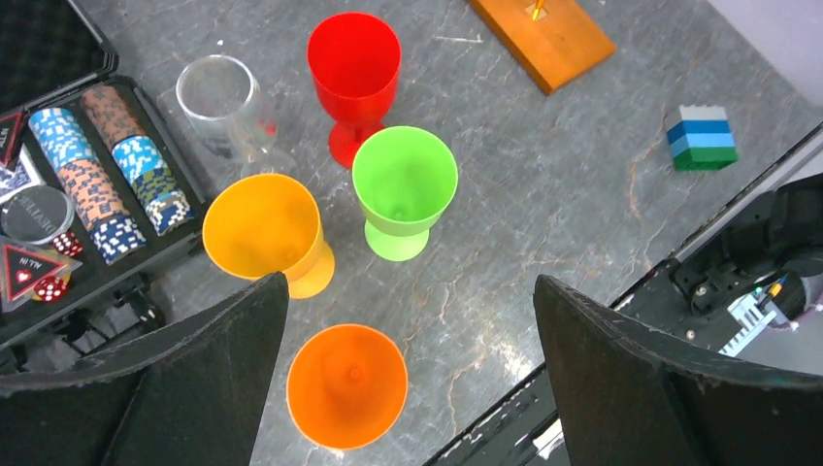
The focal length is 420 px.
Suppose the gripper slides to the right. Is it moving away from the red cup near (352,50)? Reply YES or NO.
YES

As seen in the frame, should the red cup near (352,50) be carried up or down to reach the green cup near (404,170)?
Down

